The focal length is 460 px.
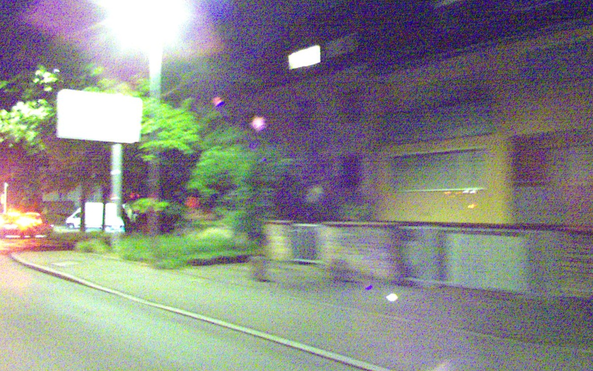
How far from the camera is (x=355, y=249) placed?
10.7m

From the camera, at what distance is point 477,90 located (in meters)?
15.8

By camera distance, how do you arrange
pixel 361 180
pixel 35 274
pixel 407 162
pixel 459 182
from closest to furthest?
1. pixel 35 274
2. pixel 459 182
3. pixel 407 162
4. pixel 361 180

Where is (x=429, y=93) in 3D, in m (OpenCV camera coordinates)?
(4.94, -3.31, 17.03)

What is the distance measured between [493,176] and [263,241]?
24.1 feet

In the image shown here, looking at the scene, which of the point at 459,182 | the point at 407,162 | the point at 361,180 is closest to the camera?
the point at 459,182

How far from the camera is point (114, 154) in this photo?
17.8m

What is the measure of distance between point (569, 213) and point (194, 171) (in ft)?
35.8

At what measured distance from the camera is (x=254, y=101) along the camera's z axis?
23.5 metres

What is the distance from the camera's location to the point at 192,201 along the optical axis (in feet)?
51.5

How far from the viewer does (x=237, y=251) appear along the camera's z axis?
477 inches

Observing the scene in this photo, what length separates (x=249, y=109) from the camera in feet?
77.6

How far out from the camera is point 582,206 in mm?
12437

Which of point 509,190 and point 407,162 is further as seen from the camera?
point 407,162

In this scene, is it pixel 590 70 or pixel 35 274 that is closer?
pixel 35 274

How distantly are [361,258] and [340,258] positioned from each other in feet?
4.58

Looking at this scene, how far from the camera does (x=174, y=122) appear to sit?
14.0 metres

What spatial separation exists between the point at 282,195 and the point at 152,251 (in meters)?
4.24

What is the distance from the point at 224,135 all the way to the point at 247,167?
212 centimetres

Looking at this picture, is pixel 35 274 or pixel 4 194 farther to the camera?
pixel 4 194

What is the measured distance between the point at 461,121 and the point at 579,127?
10.7ft

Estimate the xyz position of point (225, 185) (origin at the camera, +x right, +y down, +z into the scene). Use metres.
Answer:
(-2.21, 0.01, 14.12)

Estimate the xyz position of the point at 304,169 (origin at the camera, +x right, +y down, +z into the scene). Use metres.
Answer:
(0.30, -0.56, 16.17)
